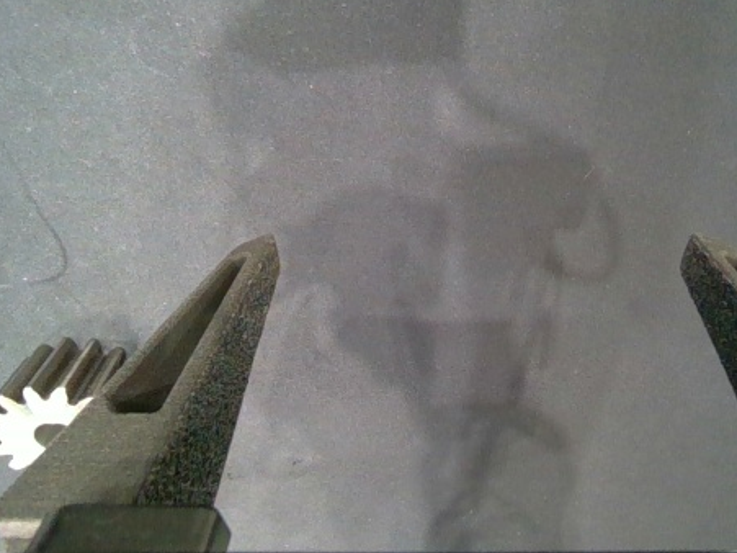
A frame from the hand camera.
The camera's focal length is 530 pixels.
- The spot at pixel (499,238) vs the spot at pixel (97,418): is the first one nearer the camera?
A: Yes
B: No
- B
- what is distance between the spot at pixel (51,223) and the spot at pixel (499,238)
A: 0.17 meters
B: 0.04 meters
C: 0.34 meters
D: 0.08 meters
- A
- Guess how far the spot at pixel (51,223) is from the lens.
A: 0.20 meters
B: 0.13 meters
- A
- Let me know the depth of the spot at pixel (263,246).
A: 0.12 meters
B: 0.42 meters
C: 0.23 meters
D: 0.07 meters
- A
